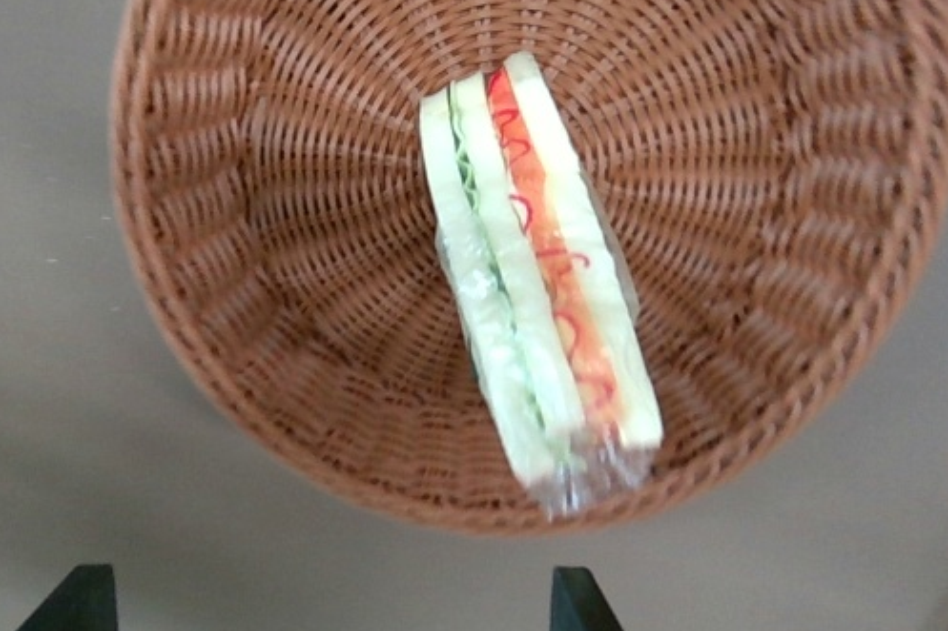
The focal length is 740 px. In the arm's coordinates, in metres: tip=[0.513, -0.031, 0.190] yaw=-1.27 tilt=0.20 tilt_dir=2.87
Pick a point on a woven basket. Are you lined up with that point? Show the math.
Woven basket: at (742, 35)
Going straight down, the gripper lands at: (405, 330)
Offset right in the picture ≈ 0.127 m
Offset up in the picture ≈ 0.120 m
Picture right, in the arm's axes = (cos(yaw), sin(yaw)) = (cos(-1.27), sin(-1.27)) = (0.296, -0.955)
Picture up, in the arm's axes = (-sin(yaw), cos(yaw)) = (0.955, 0.296)
Move = offset right * picture right + offset up * picture up = 0.127 * (0.296, -0.955) + 0.120 * (0.955, 0.296) = (0.152, -0.086) m
Target = tip + move = (0.513, -0.031) + (0.152, -0.086) = (0.665, -0.117) m
Length of the move = sqrt(0.152^2 + (-0.086)^2) = 0.175 m
Lined up (within 0.02 m)? 0.175 >= 0.02, so no
